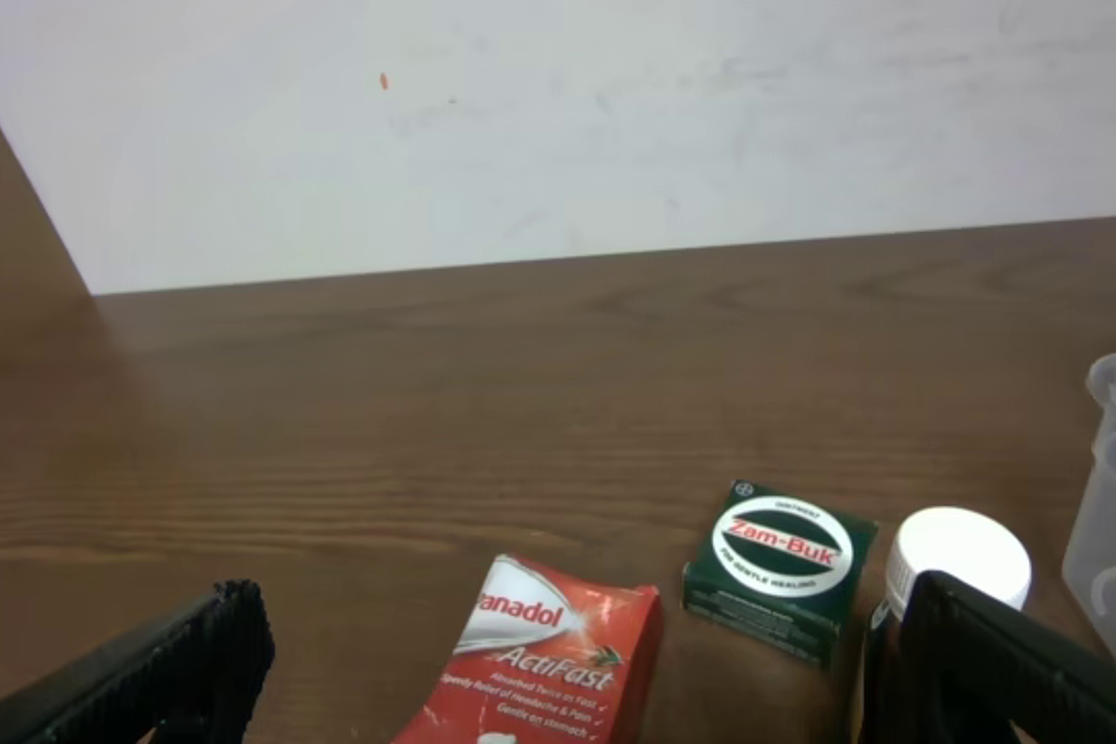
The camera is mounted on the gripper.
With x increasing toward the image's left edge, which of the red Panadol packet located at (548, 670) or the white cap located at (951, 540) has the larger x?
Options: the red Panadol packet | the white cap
the red Panadol packet
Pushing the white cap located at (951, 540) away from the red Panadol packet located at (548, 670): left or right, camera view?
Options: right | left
right
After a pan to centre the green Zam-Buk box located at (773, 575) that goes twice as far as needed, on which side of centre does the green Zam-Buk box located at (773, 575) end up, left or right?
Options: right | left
left
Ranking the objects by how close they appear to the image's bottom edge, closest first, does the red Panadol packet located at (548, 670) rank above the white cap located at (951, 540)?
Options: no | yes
yes
